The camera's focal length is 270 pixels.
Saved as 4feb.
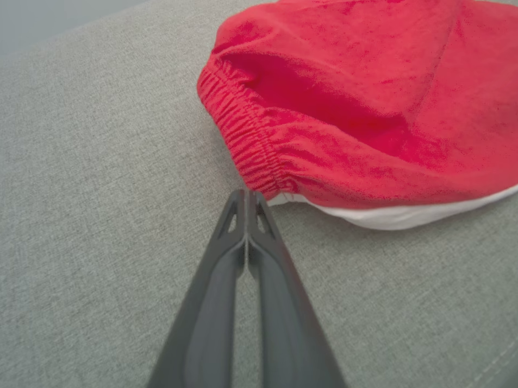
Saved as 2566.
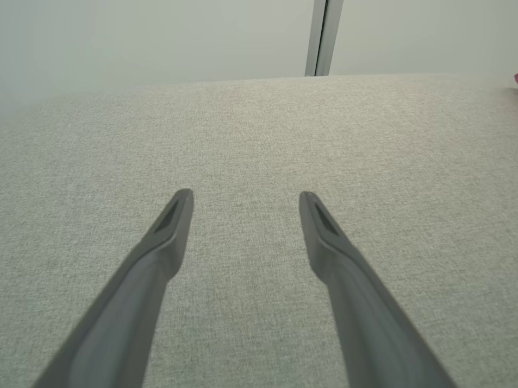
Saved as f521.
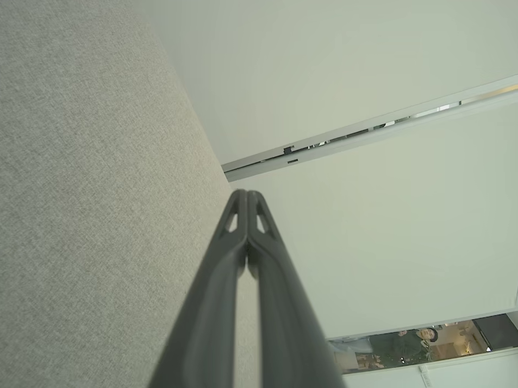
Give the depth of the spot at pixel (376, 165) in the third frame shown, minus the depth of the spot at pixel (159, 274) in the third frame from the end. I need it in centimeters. 73.8 cm
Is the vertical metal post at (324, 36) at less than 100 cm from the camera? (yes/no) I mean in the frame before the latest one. yes
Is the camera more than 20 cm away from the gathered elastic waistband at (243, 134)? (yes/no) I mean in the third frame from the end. no
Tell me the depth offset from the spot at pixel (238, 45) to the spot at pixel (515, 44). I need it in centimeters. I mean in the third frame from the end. ~7.1 cm
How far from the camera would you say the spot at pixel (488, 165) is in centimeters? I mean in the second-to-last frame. ~25.5 cm
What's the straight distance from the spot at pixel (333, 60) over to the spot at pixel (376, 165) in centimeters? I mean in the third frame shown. ~35.3 cm
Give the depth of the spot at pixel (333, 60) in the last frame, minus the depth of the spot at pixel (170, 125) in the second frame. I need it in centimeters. 44.1 cm
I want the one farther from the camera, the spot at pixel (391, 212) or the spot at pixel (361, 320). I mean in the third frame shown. the spot at pixel (361, 320)
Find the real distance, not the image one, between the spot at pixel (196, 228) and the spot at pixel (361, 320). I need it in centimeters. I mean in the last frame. ~117.6 cm
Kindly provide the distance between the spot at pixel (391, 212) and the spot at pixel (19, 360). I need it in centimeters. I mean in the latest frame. ~100.7 cm
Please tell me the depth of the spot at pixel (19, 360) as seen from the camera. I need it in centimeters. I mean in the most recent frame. ~13.2 cm
